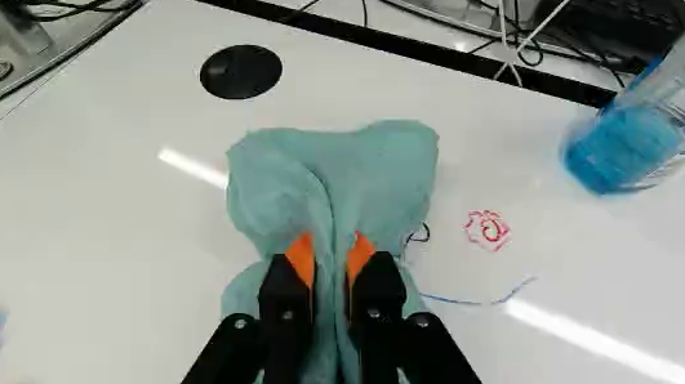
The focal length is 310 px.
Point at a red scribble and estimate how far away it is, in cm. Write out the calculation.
Position in the image: (489, 230)
Edges: (468, 219), (507, 238)
Size in pixels = sqrt((507 - 468)**2 + (238 - 219)**2) = 43 px
Real size ~ 3.3 cm
Depth = focal length * real size / size in pixels = 310 * 3.3 / 43 = 23.8 cm
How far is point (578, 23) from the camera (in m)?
0.342
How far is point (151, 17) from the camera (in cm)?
39.3
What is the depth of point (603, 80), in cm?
32.7
